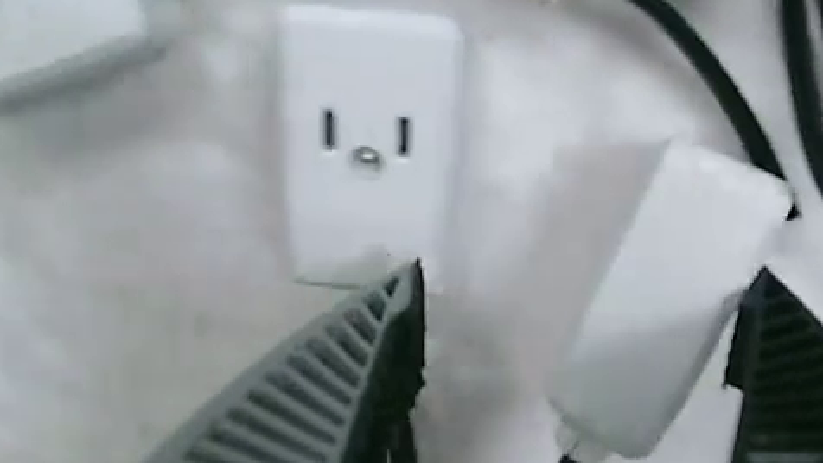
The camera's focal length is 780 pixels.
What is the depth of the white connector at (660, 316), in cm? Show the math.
Real span ~ 5.9 cm
Endpoints: (591, 461), (736, 161)
Span in pixels = sqrt((736 - 591)**2 + (461 - 161)**2) = 333 px
Depth = focal length * real span / span in pixels = 780 * 5.9 / 333 = 13.8 cm
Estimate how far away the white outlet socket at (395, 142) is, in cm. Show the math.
Real span ~ 3.2 cm
Endpoints: (280, 136), (461, 146)
Span in pixels = sqrt((461 - 280)**2 + (146 - 136)**2) = 181 px
Depth = focal length * real span / span in pixels = 780 * 3.2 / 181 = 13.8 cm
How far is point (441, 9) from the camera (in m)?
0.142
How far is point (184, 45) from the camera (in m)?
0.151
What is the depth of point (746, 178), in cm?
12.5
